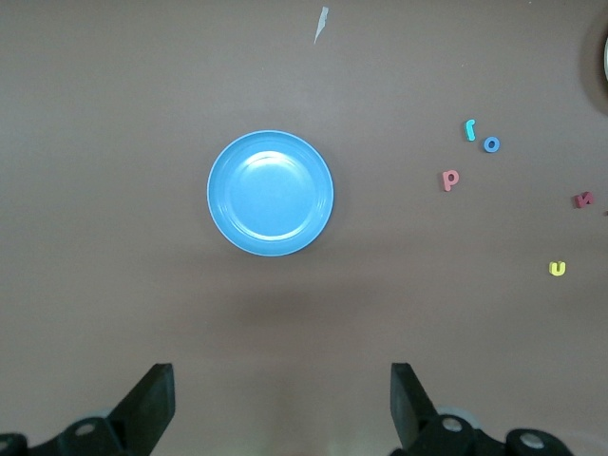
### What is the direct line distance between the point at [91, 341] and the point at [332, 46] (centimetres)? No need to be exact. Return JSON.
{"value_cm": 64}

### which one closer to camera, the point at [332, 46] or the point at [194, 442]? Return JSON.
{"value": "point at [332, 46]"}

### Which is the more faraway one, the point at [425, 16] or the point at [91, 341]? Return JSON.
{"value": "point at [91, 341]"}

